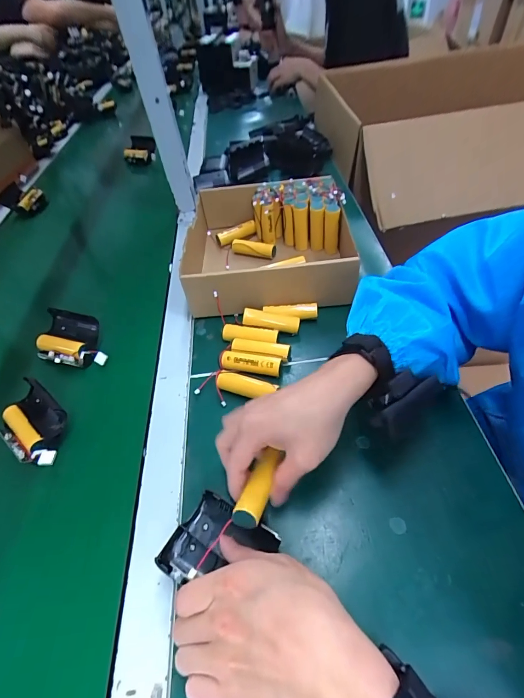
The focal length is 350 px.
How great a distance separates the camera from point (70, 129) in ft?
3.984

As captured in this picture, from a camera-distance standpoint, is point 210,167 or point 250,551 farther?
point 210,167

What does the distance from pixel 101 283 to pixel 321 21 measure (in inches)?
47.98

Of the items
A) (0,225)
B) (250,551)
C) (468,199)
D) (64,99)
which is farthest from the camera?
(64,99)

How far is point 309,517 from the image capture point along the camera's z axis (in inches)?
12.17

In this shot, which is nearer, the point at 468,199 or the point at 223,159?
the point at 468,199

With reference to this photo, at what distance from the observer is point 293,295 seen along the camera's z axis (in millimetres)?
456

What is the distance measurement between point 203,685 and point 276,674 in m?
0.056

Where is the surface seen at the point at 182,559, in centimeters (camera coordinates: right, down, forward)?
(-6.6, 17.3, 28.7)

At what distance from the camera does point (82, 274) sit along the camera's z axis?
1.105m

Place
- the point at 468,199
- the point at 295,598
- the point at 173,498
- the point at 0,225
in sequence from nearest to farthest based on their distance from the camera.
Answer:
the point at 295,598 → the point at 173,498 → the point at 468,199 → the point at 0,225

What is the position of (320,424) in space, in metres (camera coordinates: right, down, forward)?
(0.045, 0.059, 0.270)

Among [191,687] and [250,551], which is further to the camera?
[250,551]

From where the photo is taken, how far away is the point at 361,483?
1.070ft

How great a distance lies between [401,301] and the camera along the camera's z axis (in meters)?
0.318

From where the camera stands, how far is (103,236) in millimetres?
1098

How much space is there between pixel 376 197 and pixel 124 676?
2.289 ft

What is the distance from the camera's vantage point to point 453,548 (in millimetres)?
287

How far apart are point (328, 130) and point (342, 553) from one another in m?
1.020

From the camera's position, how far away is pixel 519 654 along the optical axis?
24.1 centimetres

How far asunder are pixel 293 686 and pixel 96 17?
3.006 meters

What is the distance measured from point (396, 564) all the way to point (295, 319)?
27.5 centimetres

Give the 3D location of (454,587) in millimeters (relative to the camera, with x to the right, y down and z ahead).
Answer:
(149, 185, 270)
